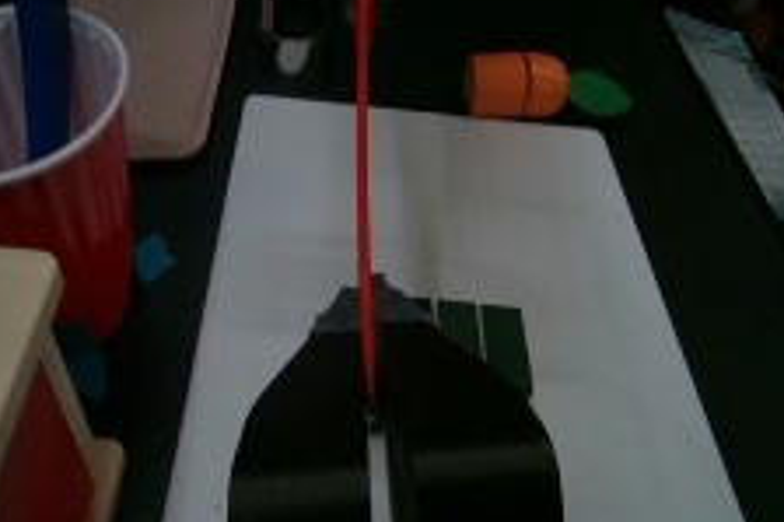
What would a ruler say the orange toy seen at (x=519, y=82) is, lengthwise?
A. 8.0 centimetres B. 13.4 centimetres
A
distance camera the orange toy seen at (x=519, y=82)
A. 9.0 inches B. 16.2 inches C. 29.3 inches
B
